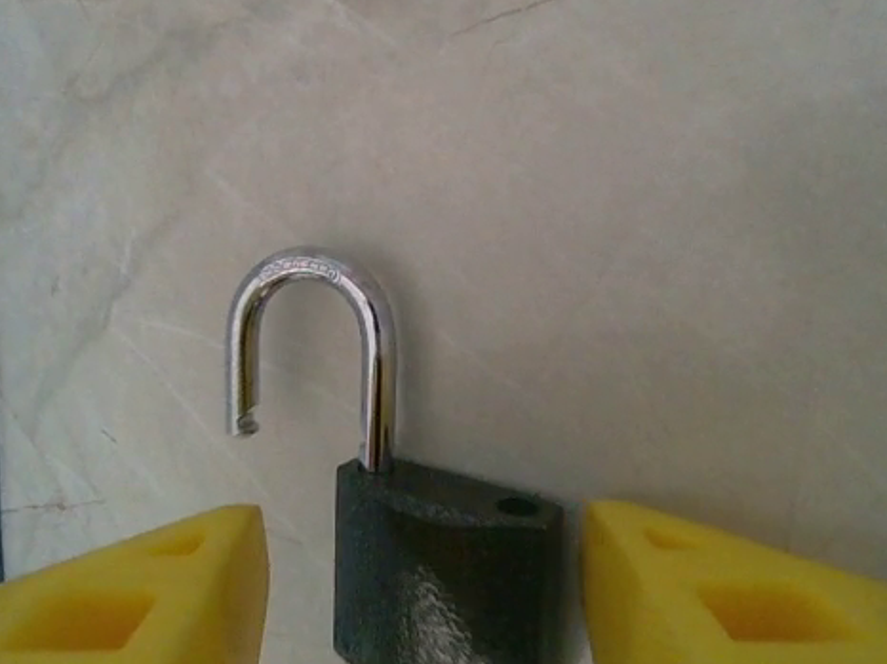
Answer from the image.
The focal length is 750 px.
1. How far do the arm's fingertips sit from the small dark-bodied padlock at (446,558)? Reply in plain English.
Measured at the fingertips, my distance to the small dark-bodied padlock at (446,558) is 0.4 centimetres.
